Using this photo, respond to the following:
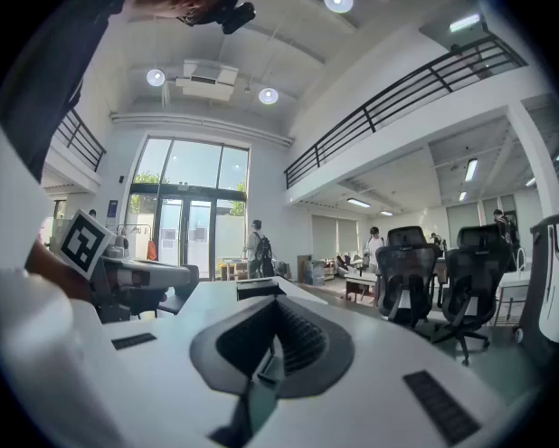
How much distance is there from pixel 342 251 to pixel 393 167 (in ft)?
13.655

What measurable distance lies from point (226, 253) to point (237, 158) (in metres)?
3.171

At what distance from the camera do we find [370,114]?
76.72 inches

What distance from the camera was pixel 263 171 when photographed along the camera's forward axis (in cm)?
440.4

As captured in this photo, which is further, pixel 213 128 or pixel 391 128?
pixel 213 128

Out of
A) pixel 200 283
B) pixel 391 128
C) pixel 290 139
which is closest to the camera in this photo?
pixel 200 283

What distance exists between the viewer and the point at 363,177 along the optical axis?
115.62 inches

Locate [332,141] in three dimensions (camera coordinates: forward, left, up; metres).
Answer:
(2.947, -1.290, 2.021)

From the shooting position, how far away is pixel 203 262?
3.453 metres

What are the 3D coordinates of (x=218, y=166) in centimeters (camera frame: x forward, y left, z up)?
(400.9, 195.6, 184.2)

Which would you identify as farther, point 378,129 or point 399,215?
point 399,215

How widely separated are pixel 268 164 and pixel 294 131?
1.488 meters

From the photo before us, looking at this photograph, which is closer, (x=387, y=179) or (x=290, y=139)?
(x=387, y=179)

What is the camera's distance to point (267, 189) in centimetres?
436.4

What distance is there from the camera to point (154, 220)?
2.917 metres

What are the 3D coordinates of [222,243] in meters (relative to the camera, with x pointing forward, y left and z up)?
(3.759, 1.666, -0.547)

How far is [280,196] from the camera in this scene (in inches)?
179.15

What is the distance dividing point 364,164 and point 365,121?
38.33 inches

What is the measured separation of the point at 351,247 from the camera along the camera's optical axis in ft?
19.677

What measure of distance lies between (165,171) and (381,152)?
5.209m

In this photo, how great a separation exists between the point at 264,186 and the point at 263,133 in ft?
6.357

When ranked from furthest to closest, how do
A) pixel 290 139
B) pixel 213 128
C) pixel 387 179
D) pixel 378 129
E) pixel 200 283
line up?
pixel 290 139, pixel 213 128, pixel 387 179, pixel 378 129, pixel 200 283

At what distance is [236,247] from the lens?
12.882ft
